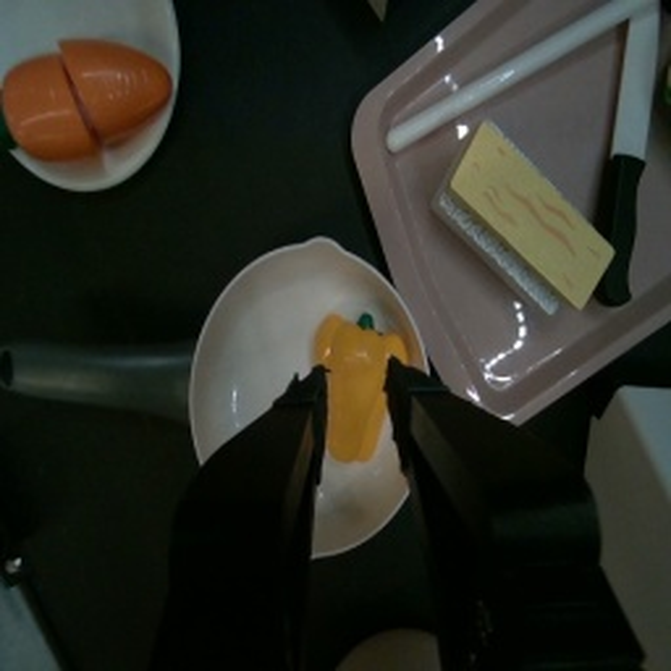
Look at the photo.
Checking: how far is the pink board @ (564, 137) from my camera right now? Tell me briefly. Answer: Depth: 0.212 m.
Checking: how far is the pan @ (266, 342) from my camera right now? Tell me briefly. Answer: Depth: 0.213 m.
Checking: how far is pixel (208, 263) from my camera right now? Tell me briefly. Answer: Depth: 0.213 m.
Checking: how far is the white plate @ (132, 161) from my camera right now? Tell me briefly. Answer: Depth: 0.200 m.
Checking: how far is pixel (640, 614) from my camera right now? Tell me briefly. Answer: Depth: 0.187 m.
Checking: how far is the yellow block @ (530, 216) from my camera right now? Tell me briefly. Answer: Depth: 0.180 m.
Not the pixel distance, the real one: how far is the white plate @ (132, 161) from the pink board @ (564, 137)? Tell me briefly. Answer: About 0.219 m apart.
